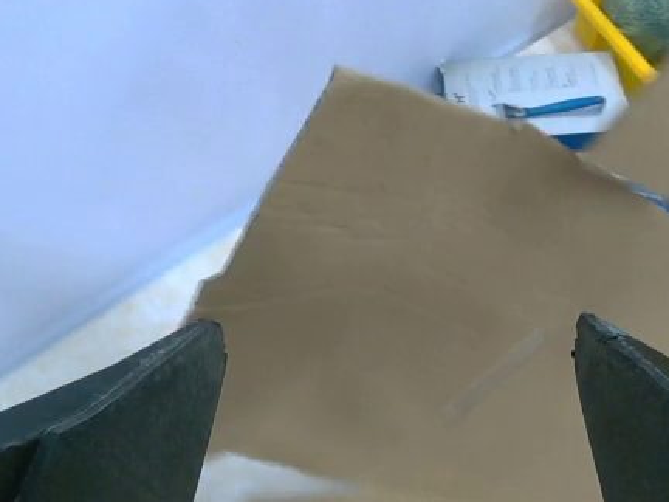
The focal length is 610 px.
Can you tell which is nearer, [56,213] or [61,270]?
[56,213]

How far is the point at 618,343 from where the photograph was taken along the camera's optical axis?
11.7cm

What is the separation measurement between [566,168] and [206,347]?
0.10 m

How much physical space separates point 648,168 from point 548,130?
1.572 feet

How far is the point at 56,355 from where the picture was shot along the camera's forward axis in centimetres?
59.5

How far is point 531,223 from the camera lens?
0.562 ft

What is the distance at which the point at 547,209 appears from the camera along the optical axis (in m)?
0.17

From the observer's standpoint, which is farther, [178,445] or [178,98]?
[178,98]

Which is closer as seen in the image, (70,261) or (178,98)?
(178,98)

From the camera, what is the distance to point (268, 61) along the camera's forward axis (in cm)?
51.9

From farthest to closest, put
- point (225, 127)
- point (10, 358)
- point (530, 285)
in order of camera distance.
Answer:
1. point (10, 358)
2. point (225, 127)
3. point (530, 285)

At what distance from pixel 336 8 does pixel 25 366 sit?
17.19 inches

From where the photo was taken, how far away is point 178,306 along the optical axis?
1.973 ft

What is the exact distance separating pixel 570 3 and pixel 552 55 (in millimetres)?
115

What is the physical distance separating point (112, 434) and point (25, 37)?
37.2 cm

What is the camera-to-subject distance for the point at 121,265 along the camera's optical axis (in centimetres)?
59.7

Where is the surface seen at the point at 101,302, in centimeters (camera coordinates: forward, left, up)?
(61.1, 22.6, -5.1)

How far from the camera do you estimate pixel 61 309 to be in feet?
1.94

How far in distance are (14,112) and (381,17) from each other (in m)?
0.32

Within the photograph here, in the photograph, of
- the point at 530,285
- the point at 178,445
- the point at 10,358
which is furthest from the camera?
the point at 10,358

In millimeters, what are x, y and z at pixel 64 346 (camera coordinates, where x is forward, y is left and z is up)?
(599, 256, -91)

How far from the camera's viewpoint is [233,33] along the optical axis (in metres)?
0.48

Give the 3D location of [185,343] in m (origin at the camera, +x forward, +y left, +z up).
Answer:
(0.128, 0.031, -0.019)
